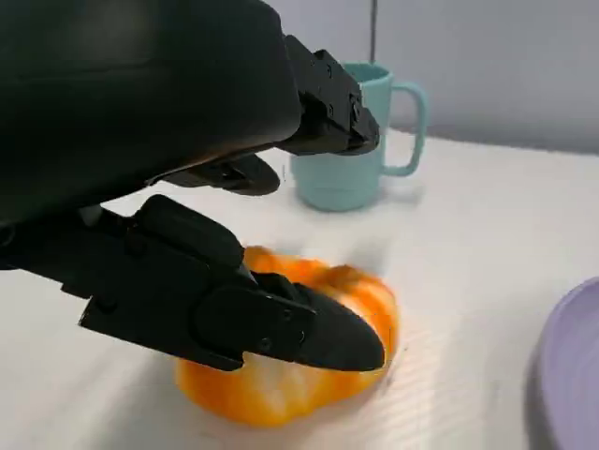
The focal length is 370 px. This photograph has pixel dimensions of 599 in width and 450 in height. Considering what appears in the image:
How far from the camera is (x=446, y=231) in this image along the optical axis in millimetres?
262

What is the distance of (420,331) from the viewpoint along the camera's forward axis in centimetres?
18.9

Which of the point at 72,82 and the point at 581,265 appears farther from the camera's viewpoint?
the point at 581,265

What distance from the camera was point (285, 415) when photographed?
5.43 inches

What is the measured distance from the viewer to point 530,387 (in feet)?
0.525

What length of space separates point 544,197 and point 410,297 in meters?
0.170

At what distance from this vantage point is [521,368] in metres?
0.168

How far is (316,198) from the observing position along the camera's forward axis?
278mm

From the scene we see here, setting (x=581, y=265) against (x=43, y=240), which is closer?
(x=43, y=240)

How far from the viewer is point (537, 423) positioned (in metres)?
0.148

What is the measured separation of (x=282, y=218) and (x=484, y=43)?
0.274 meters

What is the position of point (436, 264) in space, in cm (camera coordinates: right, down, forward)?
(8.3, 2.4, 23.2)

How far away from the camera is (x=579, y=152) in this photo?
1.241 feet

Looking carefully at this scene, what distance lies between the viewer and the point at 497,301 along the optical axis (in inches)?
8.02

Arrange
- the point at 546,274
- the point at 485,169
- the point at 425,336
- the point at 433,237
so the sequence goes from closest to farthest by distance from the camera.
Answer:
the point at 425,336, the point at 546,274, the point at 433,237, the point at 485,169

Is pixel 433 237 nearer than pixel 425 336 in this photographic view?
No

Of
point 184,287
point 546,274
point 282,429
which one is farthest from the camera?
point 546,274

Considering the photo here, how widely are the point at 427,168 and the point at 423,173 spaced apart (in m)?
0.015

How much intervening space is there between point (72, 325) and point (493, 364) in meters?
0.221

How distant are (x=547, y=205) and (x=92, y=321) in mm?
314

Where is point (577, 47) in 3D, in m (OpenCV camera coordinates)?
(0.249, -0.165, 0.334)

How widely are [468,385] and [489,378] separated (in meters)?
0.011

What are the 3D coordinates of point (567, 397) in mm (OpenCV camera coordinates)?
(110, 72, 153)
